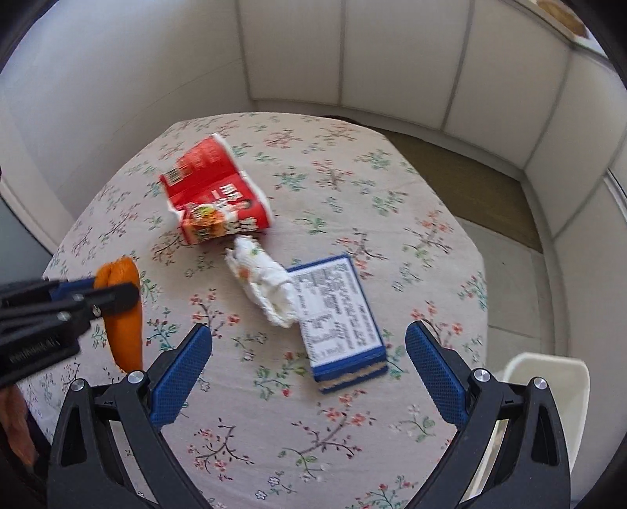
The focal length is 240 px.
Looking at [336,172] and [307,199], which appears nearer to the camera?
[307,199]

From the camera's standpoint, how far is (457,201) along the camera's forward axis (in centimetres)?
63.5

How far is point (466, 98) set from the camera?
0.556 metres

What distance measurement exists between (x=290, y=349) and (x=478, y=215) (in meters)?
0.717

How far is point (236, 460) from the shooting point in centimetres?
13.3

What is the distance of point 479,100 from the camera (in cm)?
53.9

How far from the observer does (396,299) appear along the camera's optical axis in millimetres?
203

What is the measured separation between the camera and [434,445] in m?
0.131

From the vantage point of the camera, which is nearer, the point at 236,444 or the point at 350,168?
the point at 236,444

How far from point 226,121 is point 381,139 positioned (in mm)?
272

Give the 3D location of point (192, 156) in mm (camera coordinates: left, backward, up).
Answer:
(126, -221, 111)

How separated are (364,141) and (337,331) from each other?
0.948ft

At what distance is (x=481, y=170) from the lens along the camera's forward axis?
2.393 feet

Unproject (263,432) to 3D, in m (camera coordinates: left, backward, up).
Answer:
(0.035, -0.148, -0.132)

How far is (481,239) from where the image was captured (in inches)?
22.08

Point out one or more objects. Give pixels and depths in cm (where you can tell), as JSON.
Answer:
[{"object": "crushed red-and-white paper noodle cup", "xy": [216, 195], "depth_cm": 23.3}, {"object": "white printed label", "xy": [336, 313], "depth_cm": 18.1}, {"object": "white plastic bin", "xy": [549, 376]}, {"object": "crumpled white paper napkin", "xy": [267, 282], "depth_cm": 18.0}]

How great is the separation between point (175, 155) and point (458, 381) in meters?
0.435
